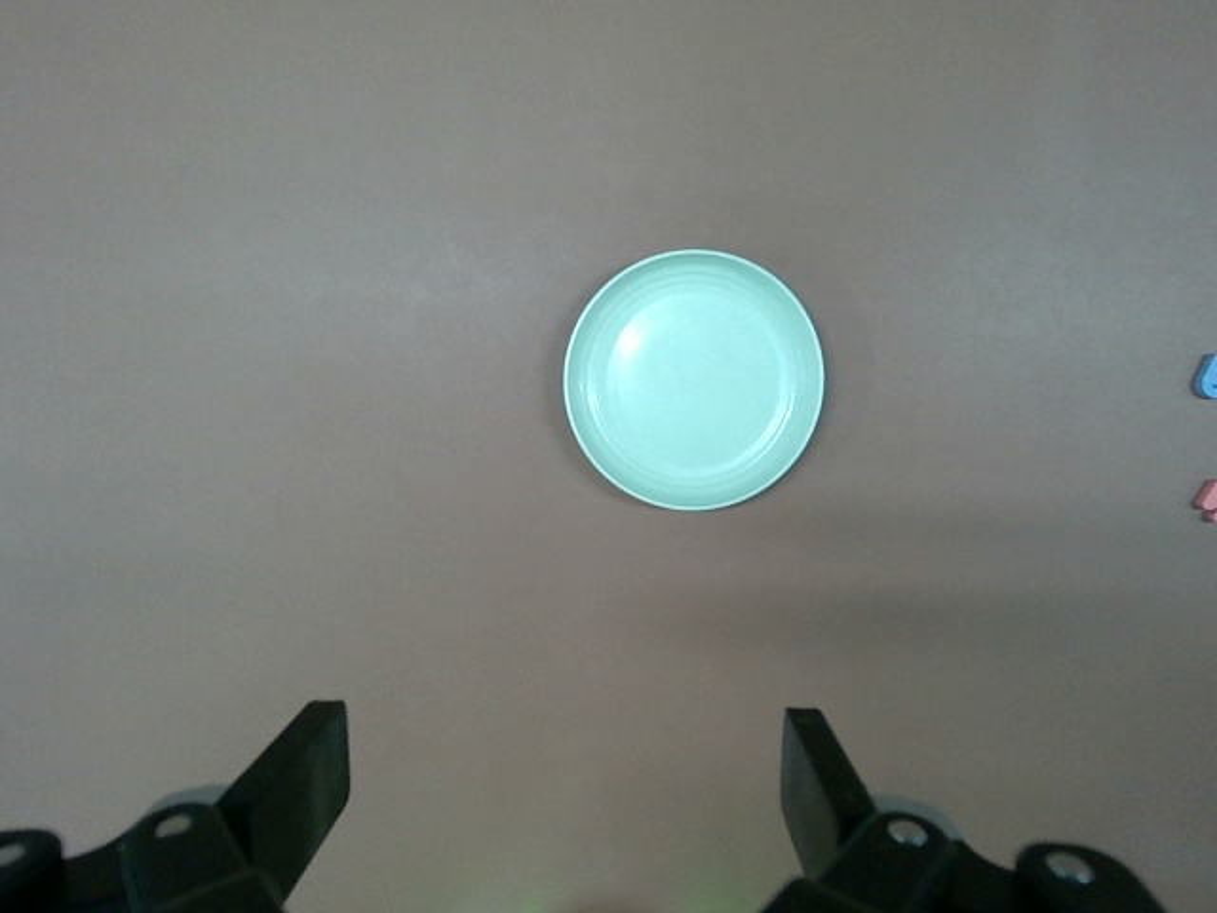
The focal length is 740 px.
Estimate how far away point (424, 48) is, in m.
0.568
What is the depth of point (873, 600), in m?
0.606
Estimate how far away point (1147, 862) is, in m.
0.624
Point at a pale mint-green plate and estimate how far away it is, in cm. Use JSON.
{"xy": [695, 360], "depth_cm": 58.4}
